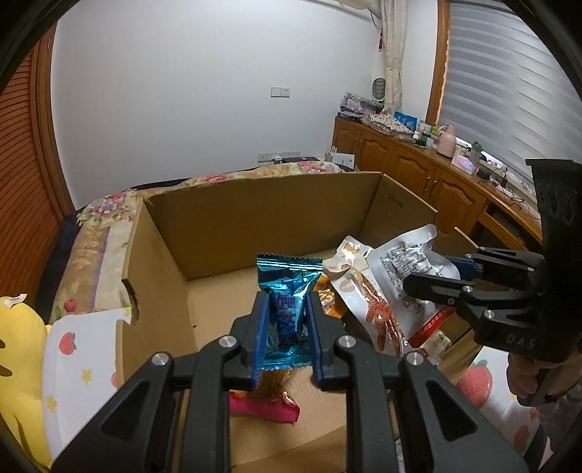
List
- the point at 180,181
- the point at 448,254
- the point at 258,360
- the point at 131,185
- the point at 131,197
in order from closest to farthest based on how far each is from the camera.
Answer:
1. the point at 258,360
2. the point at 448,254
3. the point at 131,197
4. the point at 180,181
5. the point at 131,185

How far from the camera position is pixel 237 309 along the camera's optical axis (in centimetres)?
24.0

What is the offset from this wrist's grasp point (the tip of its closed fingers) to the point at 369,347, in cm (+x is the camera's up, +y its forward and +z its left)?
(-0.6, -5.6, -3.1)

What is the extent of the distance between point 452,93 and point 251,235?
197.8 cm

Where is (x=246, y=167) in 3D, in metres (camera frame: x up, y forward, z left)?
(0.658, 1.911, 0.384)

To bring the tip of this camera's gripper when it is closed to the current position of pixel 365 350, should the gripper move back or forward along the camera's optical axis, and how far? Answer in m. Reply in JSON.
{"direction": "back", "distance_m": 0.057}

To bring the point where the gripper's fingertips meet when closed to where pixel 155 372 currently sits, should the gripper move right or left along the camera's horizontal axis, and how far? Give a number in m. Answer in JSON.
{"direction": "left", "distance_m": 0.046}

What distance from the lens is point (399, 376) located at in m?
0.061

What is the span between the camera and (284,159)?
198.7 cm

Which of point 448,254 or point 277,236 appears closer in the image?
point 448,254

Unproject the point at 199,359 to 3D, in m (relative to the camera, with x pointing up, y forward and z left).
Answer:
(-0.042, 0.066, 0.031)

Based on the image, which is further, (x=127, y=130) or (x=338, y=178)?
(x=127, y=130)

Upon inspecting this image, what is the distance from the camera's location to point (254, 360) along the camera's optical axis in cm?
7.3

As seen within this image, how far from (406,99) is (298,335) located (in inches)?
84.90

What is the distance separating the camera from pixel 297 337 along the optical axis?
0.115 metres

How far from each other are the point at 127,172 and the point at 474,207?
8.070 feet

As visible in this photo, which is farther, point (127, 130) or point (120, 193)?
point (127, 130)

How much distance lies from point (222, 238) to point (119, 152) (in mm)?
1782

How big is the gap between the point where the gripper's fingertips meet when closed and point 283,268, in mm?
19

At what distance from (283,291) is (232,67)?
1.828m

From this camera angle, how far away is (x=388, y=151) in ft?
4.770

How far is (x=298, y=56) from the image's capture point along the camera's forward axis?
1.385 metres

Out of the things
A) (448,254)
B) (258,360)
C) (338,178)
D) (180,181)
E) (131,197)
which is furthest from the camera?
(180,181)

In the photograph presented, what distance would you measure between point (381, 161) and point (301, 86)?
0.943 meters

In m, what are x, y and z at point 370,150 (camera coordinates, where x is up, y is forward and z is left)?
(0.739, 1.629, -0.663)

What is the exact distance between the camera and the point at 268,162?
77.43 inches

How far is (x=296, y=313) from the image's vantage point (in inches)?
4.67
